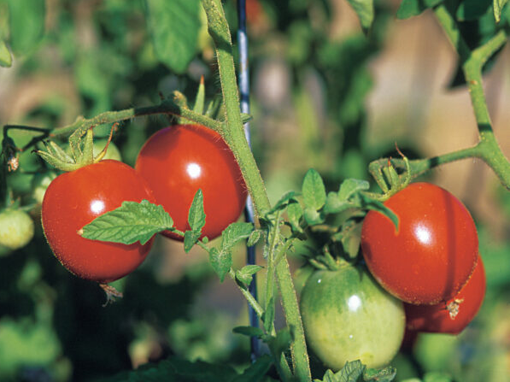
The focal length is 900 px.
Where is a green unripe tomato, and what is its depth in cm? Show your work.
Pixel: (351, 318)
Edges: (306, 283), (395, 353)
Apparent size = sqrt((395 - 306)**2 + (353 - 283)**2) = 113 px
True size ~ 6.4 cm
Depth = focal length * true size / apparent size = 900 * 6.4 / 113 = 51.0 cm
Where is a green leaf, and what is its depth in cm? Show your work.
Pixel: (129, 223)
Edges: (82, 232), (171, 217)
Apparent size = sqrt((171 - 82)**2 + (232 - 217)**2) = 90 px
True size ~ 4.4 cm
Depth = focal length * true size / apparent size = 900 * 4.4 / 90 = 44.0 cm
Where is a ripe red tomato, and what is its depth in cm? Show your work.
Pixel: (83, 209)
Edges: (92, 280), (93, 164)
Apparent size = sqrt((93 - 92)**2 + (280 - 164)**2) = 116 px
True size ~ 6.0 cm
Depth = focal length * true size / apparent size = 900 * 6.0 / 116 = 46.6 cm
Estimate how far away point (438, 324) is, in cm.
52.9
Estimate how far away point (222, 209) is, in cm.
49.8
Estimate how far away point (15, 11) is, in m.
0.354
